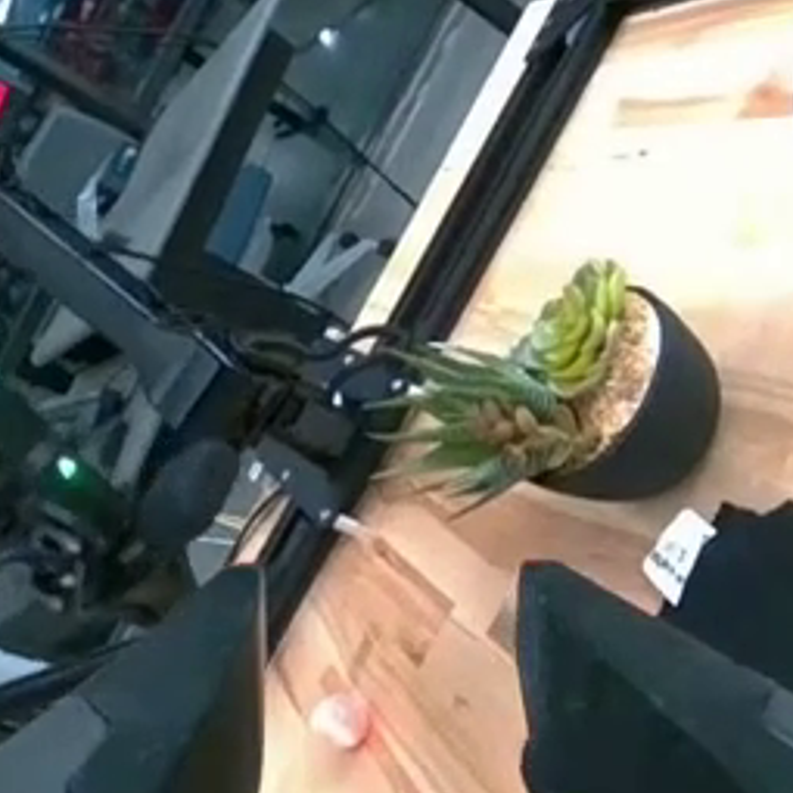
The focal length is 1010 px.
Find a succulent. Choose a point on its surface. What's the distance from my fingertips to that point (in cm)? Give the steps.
Where the fingertips would meet: at (406, 602), depth ≈ 10.9 cm
Succulent: at (570, 346), depth ≈ 45.9 cm
Forward = object depth − fingertip depth = 45.9 − 10.9 = 35.0 cm
Right of the fingertips ≈ 10.8 cm
Down from the fingertips ≈ -5.6 cm
Distance = √(forward² + right² + down²) = √(35.0² + 10.8² + (-5.6)²) = 37.1 cm
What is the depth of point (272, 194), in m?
3.591
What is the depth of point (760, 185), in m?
0.511
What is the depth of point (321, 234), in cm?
366.8
